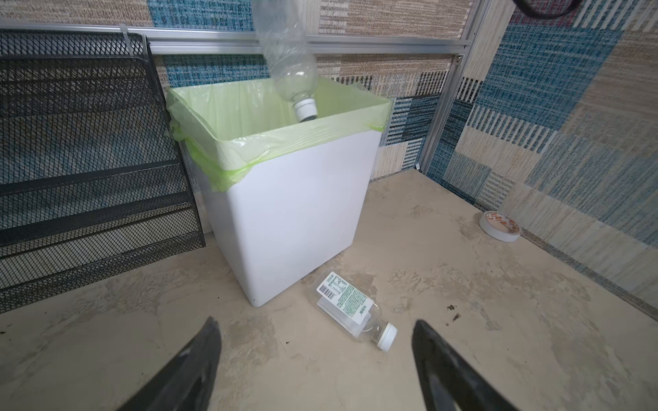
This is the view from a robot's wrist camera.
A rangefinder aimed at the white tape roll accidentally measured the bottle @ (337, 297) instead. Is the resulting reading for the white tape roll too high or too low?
too low

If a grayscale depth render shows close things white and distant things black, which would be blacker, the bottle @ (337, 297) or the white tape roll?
the white tape roll

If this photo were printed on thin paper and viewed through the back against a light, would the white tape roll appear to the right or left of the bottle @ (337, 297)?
left

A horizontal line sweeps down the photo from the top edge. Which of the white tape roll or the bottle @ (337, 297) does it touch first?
the white tape roll

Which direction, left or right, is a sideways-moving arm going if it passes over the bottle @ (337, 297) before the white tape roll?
right

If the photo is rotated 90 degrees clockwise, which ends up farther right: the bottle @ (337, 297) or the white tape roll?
the white tape roll

